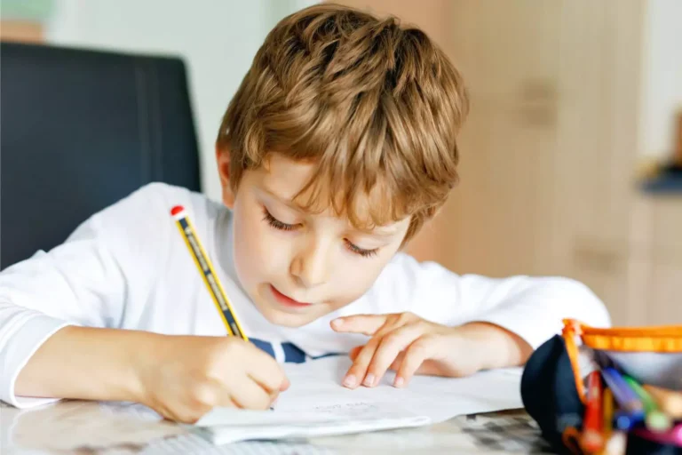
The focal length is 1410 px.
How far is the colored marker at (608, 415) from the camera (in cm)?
81.8
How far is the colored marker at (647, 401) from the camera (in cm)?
77.8
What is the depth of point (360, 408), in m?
0.928
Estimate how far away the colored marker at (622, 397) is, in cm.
79.0
